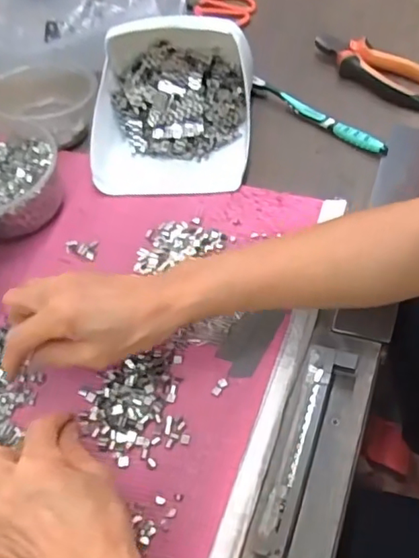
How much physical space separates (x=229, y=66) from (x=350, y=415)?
1.264 ft

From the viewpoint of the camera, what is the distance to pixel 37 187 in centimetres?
50.6

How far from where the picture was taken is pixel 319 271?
38.0cm

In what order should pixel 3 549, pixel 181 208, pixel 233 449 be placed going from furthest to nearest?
1. pixel 181 208
2. pixel 233 449
3. pixel 3 549

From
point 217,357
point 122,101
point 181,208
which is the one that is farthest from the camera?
point 122,101

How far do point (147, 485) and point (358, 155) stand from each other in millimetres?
362

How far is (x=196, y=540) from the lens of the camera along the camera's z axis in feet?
1.223

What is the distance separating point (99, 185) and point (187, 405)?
244 millimetres

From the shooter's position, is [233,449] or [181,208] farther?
[181,208]

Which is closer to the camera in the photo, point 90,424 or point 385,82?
point 90,424

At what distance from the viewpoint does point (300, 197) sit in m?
0.504

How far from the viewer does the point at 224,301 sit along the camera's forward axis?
1.274 ft

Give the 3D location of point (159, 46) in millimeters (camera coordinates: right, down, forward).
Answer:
(-47, -241, 581)

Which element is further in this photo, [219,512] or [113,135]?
[113,135]

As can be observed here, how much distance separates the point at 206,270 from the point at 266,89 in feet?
0.963

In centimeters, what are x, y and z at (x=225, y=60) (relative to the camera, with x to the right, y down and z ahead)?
(2.2, -23.4, 58.5)

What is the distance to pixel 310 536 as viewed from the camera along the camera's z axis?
0.371m

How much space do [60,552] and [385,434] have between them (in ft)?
2.731

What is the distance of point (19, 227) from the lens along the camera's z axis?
51.6 cm

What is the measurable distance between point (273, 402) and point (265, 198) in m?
0.198

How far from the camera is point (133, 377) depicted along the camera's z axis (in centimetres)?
44.2

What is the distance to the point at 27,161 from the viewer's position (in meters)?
0.539

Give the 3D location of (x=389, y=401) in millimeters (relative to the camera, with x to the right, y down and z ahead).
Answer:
(361, 247, 1026)
